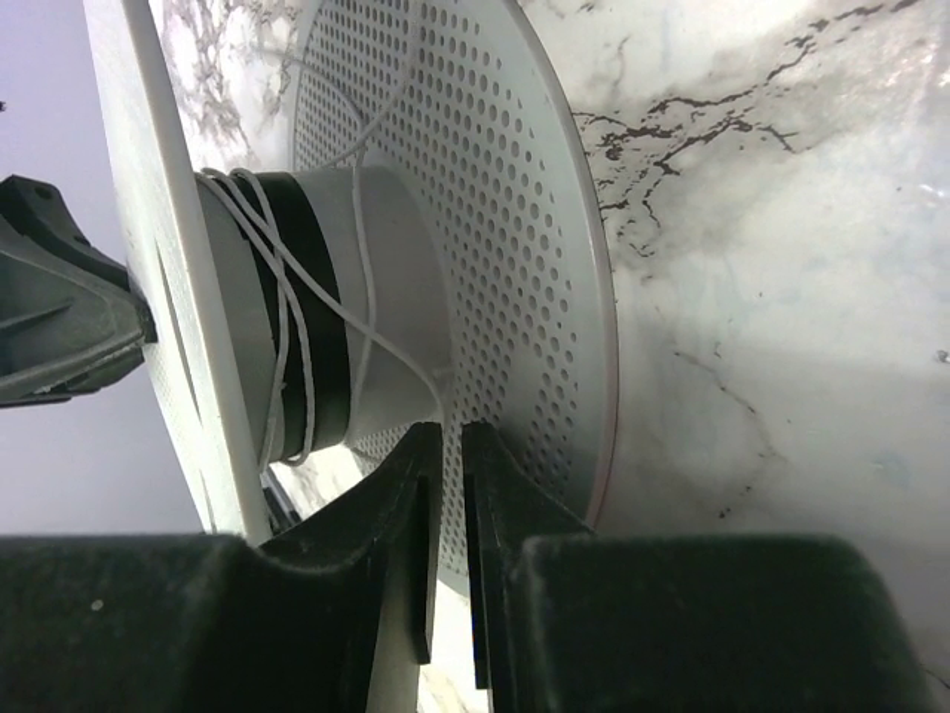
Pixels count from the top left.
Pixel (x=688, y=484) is 0 millimetres above the table.
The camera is 74 millimetres above the table.
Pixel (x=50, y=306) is 102 millimetres above the table.
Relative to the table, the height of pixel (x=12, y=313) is 115 millimetres.
